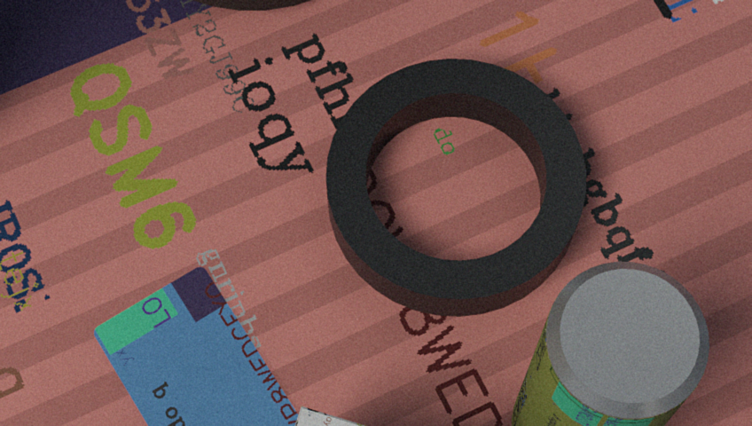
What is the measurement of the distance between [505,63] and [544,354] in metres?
0.209

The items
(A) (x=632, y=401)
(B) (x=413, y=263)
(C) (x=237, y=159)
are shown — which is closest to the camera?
(A) (x=632, y=401)

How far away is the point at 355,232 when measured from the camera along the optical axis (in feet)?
1.945

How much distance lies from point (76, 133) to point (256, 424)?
0.509ft

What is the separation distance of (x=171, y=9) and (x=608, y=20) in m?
0.200

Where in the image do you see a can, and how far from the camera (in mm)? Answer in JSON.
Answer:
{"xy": [615, 351], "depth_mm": 461}

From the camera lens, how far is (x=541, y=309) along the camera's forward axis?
1.988ft

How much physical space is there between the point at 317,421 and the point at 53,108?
21.7cm

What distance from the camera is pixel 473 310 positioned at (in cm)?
59.8

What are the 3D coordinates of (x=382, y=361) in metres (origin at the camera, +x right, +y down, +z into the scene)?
(0.003, 0.062, 0.598)

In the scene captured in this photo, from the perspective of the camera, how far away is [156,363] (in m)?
0.596

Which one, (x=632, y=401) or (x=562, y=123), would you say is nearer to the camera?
(x=632, y=401)

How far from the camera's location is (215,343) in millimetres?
600

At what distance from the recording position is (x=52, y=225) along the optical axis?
0.619 m

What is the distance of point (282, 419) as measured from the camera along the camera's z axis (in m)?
0.588

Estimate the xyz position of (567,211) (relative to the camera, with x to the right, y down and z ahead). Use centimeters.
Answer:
(7.9, -0.1, 59.6)

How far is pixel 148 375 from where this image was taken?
59.4 centimetres
